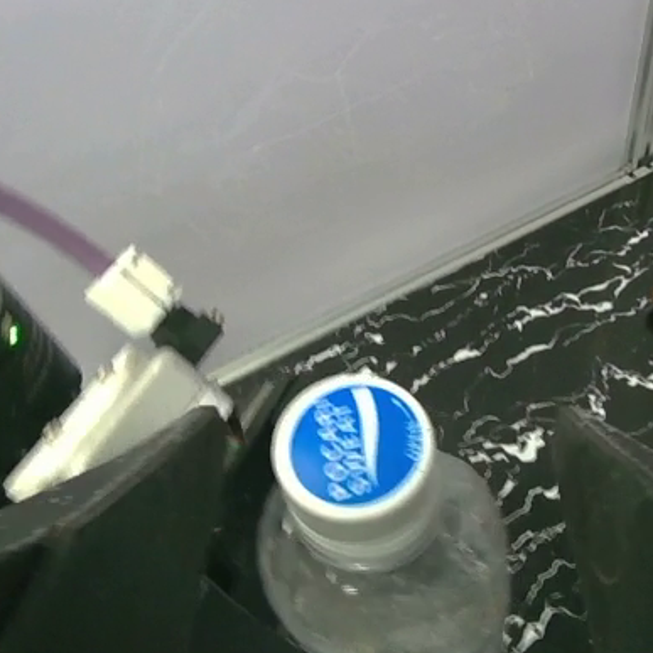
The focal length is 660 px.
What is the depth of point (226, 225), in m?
0.672
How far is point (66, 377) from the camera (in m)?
0.244
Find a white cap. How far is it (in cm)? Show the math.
Position in the image: (355, 437)
Edges: (346, 374), (363, 567)
Apparent size = √((363 − 346)² + (567 − 374)²) = 194 px
Real size ≈ 3.6 cm
Distance = focal length × real size / apparent size = 660 × 3.6 / 194 = 12.2 cm
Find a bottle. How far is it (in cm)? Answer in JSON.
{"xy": [385, 572], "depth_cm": 12.8}
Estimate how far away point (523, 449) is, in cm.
63.3
